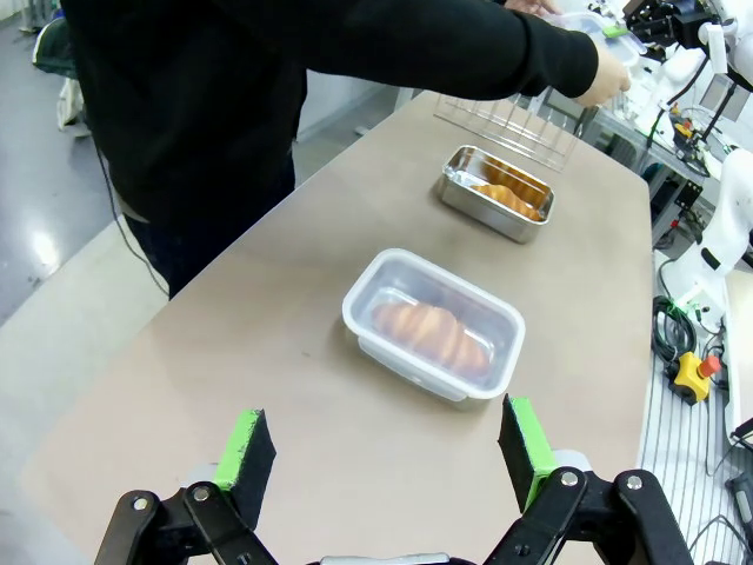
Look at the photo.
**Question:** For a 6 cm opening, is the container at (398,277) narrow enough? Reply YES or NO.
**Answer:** NO

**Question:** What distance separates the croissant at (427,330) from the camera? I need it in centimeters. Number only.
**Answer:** 46.0

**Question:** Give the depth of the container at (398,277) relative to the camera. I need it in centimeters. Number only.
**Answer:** 50.3

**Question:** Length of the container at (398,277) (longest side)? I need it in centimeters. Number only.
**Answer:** 19.5

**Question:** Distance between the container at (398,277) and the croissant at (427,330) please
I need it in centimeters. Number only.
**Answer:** 7.9

